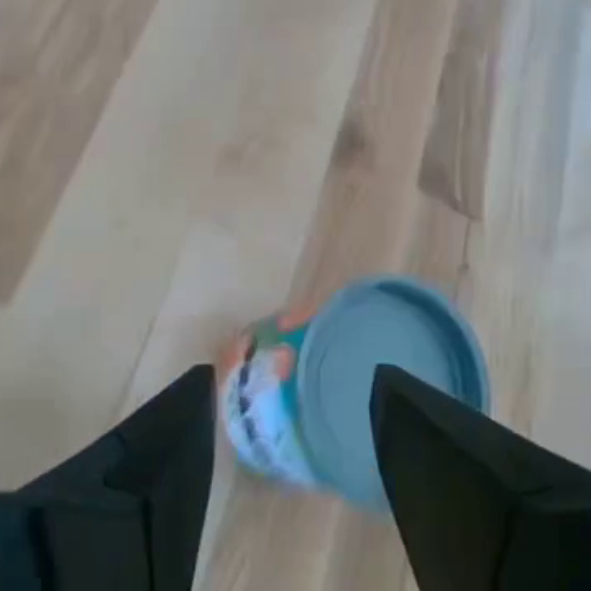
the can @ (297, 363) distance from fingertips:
0.9 in
